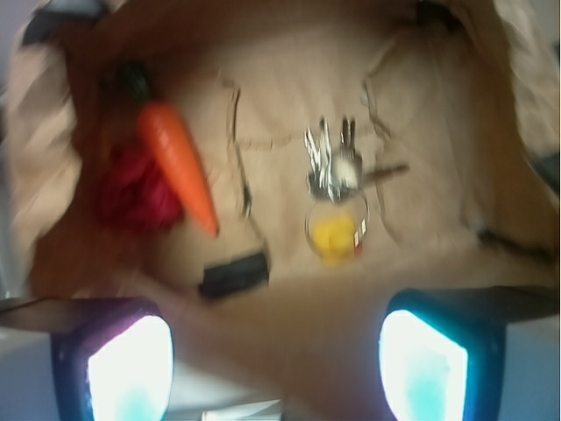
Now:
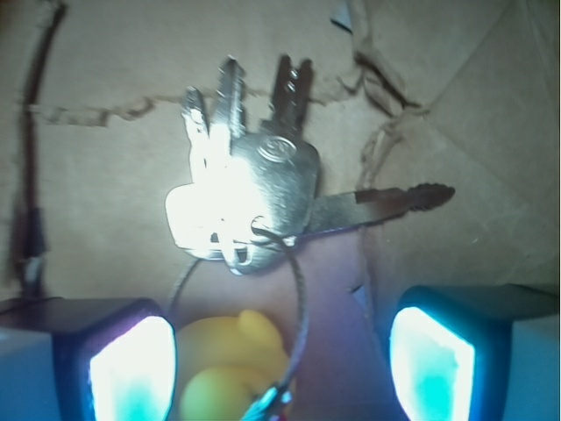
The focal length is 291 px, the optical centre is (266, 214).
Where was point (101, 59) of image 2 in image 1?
[263, 120]
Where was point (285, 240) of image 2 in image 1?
[353, 188]
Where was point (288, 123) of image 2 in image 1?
[348, 145]
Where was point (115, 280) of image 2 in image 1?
[283, 212]
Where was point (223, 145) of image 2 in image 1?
[324, 154]
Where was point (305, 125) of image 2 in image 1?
[354, 146]
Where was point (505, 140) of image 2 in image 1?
[428, 146]
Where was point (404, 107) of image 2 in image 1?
[390, 137]
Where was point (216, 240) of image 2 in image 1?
[327, 190]
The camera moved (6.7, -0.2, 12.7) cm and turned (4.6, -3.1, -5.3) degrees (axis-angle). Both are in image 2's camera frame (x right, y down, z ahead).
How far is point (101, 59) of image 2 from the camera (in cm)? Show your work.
Same point in image 1: (263, 120)
Lens distortion: too large to triangulate
Estimated depth ~ 8.7 cm
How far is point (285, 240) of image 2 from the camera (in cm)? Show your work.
Same point in image 1: (353, 188)
Lens distortion: small
Corrected for the turn = (353, 188) rotated by (-4.6, 3.1, 5.3) degrees = (371, 220)
Shift in x = 371 - 285 = 86 px
Pixels from centre = 371 - 266 = 105 px
Depth = (focal length * move right - pixels from centre * move ahead) / shift = (291 * 6.7 - 105 * 12.7) / 86 = (1949.7 - 1333.5) / 86 = 616.2 / 86 = 7.2 cm
